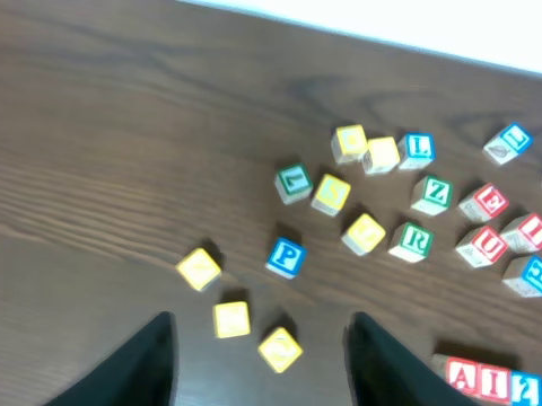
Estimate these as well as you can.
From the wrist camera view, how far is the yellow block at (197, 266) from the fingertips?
11 in
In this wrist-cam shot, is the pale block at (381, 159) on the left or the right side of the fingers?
Right
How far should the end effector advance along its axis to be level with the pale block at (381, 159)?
12 in
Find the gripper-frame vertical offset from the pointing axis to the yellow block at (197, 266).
Down: 6 in
